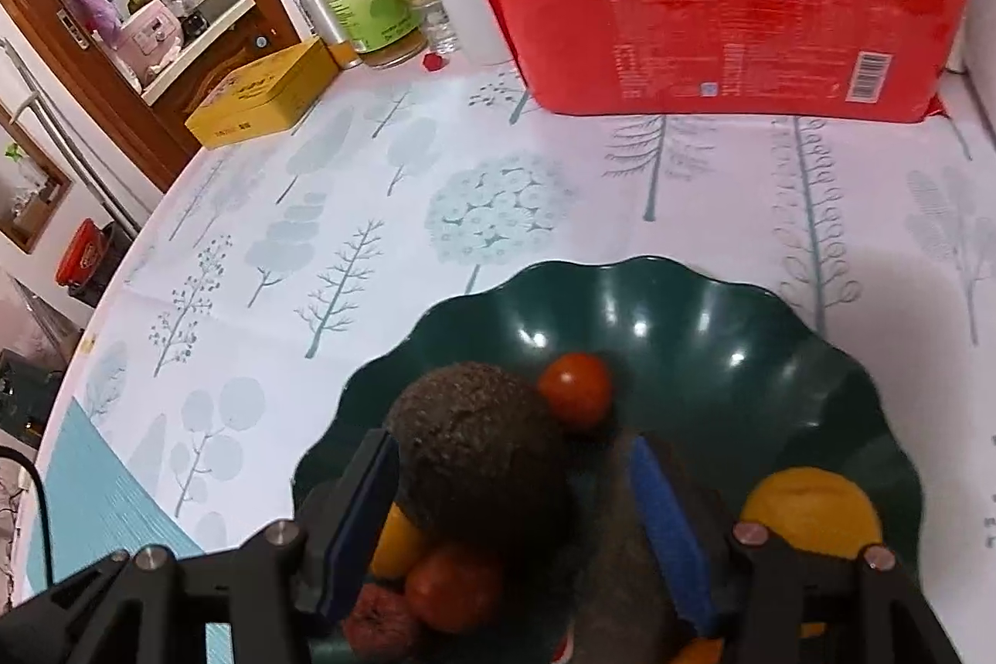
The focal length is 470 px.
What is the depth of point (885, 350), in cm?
15.6
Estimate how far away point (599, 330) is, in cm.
18.5
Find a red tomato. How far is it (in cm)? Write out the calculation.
Position in the image: (573, 385)
Edge pixels: (558, 358), (601, 422)
Size in pixels = sqrt((601 - 558)**2 + (422 - 358)**2) = 77 px
Real size ~ 2.8 cm
Distance from the camera = focal length * real size / size in pixels = 470 * 2.8 / 77 = 17.1 cm
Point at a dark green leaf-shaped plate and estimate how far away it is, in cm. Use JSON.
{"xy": [715, 368], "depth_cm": 16.6}
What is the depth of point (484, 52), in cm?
33.5
